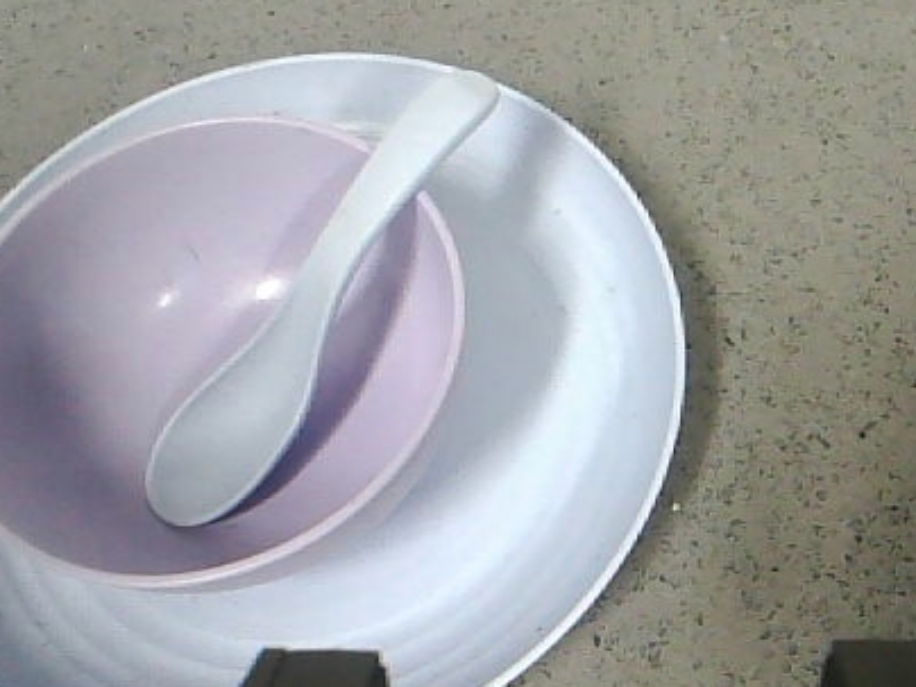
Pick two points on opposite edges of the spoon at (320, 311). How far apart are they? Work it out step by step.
True size: about 15.1 cm
Endpoints: (163, 519), (493, 84)
Apparent size = sqrt((493 - 163)^2 + (519 - 84)^2) = 546 px
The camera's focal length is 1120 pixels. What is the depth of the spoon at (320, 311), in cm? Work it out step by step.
Depth = focal length * true size / apparent size = 1120 * 15.1 / 546 = 31.0 cm
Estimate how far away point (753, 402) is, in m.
0.335
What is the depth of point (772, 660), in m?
0.302
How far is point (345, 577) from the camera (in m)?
0.312
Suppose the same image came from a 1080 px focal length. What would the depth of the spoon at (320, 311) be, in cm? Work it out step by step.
Depth = focal length * true size / apparent size = 1080 * 15.1 / 546 = 29.9 cm
